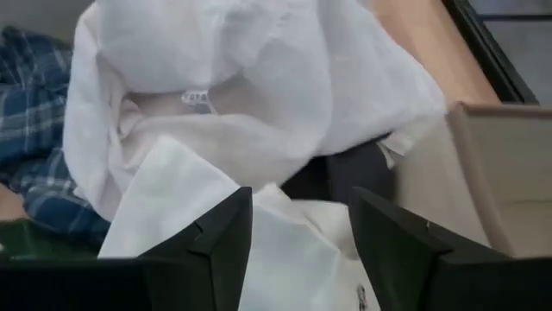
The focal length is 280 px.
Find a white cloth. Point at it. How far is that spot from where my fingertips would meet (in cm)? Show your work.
Where the fingertips would meet: at (303, 201), depth ≈ 10.9 cm
White cloth: at (316, 85), depth ≈ 16.6 cm
Forward = object depth - fingertip depth = 16.6 - 10.9 = 5.7 cm
Right of the fingertips ≈ 1.4 cm
Down from the fingertips ≈ -5.9 cm
Straight-line distance = √(forward² + right² + down²) = √(5.7² + 1.4² + (-5.9)²) = 8.3 cm
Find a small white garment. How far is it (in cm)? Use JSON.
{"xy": [305, 276], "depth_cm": 16.2}
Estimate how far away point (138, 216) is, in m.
0.17
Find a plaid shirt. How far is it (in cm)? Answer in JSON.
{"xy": [35, 57], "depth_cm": 27.3}
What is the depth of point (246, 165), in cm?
18.6
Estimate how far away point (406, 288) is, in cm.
6.7
